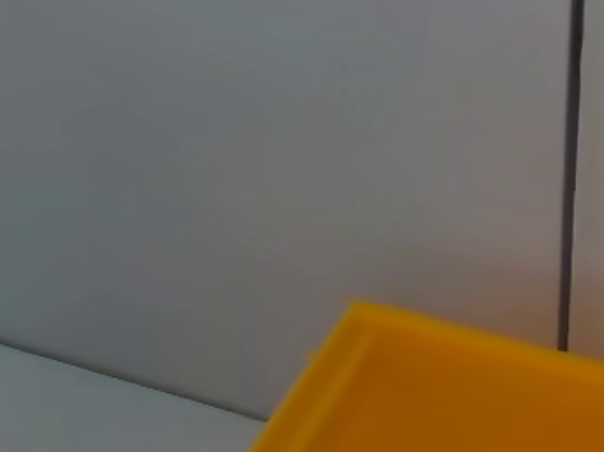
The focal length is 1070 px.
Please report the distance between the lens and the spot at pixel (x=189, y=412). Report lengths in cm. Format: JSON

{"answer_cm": 47.9}

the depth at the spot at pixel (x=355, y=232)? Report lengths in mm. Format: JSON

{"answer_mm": 392}

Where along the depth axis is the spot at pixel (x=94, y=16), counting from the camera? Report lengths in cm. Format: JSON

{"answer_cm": 38.4}

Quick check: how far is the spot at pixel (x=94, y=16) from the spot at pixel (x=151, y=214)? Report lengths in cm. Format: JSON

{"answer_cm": 8.7}

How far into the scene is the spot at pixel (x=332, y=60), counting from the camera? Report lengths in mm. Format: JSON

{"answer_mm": 355}

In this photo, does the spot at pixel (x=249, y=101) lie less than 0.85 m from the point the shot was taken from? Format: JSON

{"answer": true}

